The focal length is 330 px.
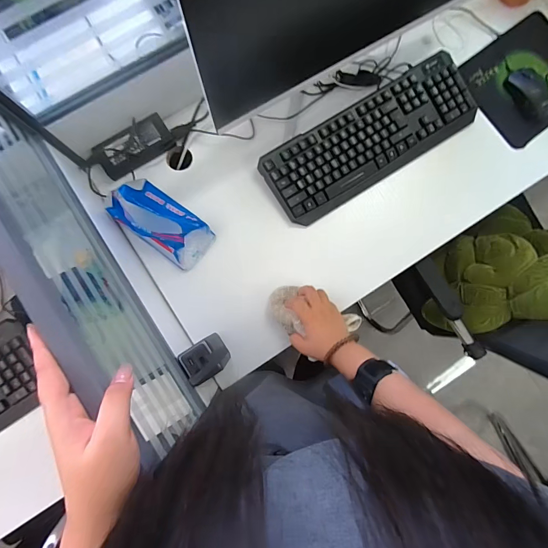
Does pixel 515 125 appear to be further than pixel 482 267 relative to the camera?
No

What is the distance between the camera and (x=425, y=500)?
0.193 m

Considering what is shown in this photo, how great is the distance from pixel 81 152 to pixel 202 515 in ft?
2.164

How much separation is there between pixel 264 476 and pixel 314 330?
315 mm

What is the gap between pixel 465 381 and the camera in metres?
1.480

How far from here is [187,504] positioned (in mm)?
210

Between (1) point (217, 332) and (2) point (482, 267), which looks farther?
(2) point (482, 267)

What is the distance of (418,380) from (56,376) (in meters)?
1.477

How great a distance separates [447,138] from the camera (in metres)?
0.651

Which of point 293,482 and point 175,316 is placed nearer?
point 293,482

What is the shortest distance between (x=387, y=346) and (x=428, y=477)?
1.329 m

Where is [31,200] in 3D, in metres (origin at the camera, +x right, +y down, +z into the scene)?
(-0.394, -0.119, 0.544)

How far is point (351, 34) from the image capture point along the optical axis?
814 millimetres

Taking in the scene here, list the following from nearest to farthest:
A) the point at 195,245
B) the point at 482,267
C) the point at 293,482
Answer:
the point at 293,482, the point at 195,245, the point at 482,267

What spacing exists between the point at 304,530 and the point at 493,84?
84.1 cm

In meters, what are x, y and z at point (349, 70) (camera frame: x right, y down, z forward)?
(0.149, -0.402, 0.655)

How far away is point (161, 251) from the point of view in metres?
0.614

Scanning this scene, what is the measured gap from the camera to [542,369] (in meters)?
0.626

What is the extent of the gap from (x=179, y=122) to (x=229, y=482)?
0.634m

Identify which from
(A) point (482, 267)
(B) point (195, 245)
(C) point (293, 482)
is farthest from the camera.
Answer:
(A) point (482, 267)

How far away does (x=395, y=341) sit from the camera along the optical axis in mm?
1451

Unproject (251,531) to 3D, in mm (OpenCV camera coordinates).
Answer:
(-13, 154, 199)

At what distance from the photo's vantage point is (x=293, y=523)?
0.683 ft
